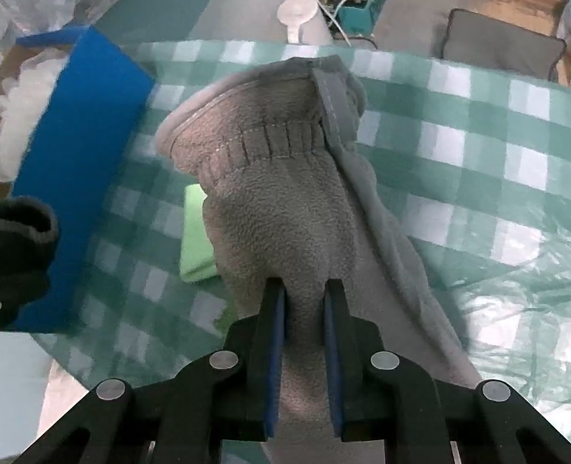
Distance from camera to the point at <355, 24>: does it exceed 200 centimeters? nope
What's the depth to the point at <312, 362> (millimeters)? 122
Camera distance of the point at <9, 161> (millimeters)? 273
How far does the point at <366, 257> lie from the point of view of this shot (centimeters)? 14.4
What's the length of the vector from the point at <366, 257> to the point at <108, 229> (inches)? 11.5
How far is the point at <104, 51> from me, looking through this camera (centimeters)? 28.9
